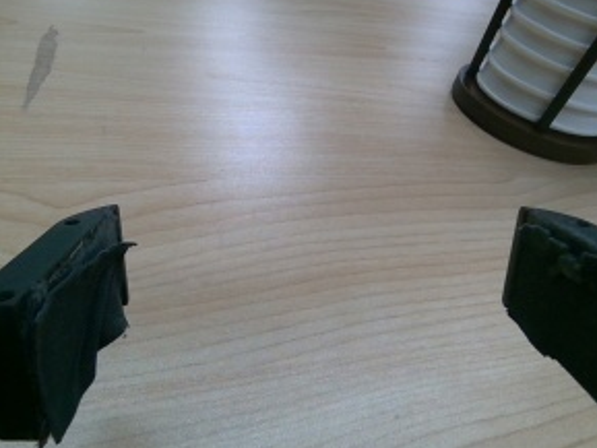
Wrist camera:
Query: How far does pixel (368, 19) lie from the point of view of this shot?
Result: About 38.3 centimetres from the camera.
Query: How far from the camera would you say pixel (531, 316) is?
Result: I'd estimate 9.5 centimetres.
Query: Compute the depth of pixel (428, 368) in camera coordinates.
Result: Approximately 14.8 centimetres.
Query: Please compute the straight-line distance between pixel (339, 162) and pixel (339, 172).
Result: approx 0.9 centimetres
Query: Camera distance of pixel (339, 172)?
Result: Estimated at 21.5 centimetres.
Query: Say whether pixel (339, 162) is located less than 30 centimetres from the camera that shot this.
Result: yes
